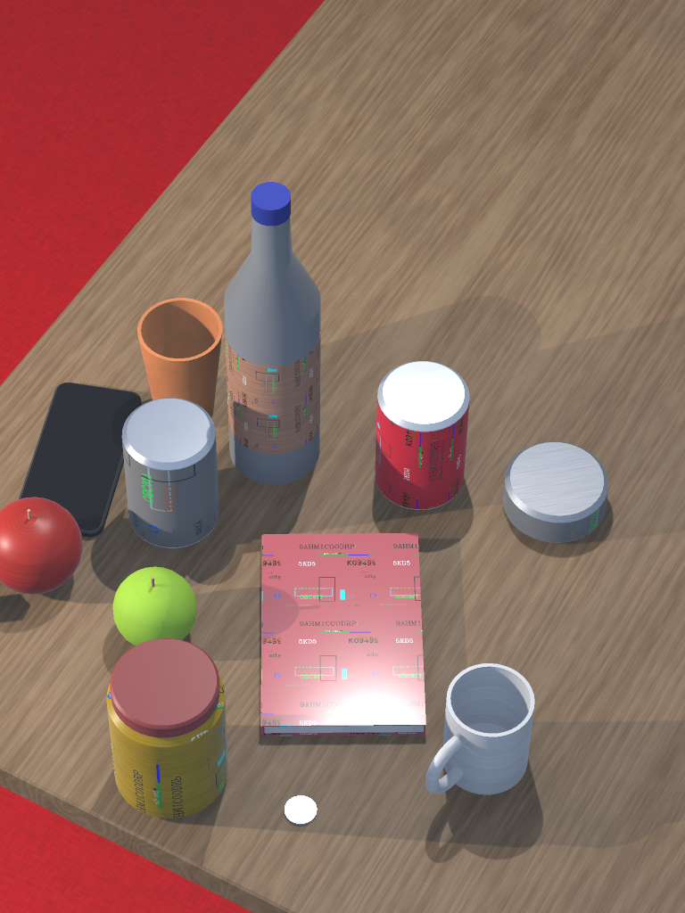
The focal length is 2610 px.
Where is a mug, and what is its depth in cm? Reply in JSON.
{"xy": [484, 731], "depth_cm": 201.4}
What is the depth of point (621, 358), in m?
2.26
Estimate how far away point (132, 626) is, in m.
2.02
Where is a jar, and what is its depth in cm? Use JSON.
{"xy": [168, 728], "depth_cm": 187.2}
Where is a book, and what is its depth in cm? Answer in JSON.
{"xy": [342, 635], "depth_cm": 205.7}
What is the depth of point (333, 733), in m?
2.02
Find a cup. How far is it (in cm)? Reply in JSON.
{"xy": [182, 350], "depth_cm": 219.8}
